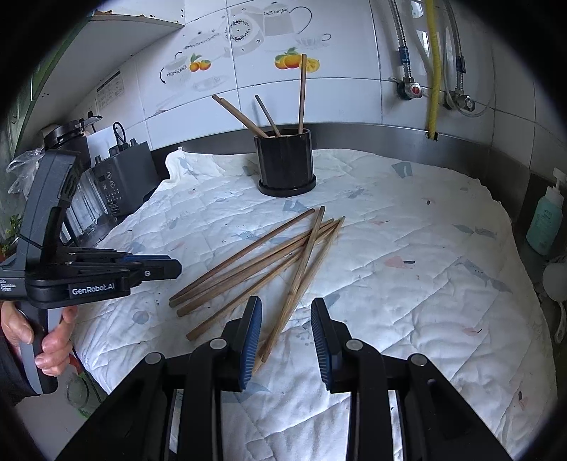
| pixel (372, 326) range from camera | 16.7cm |
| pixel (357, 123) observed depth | 40.3cm |
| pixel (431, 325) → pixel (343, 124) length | 42.1cm |
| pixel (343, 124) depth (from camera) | 40.9cm |
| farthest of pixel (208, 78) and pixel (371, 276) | pixel (208, 78) |
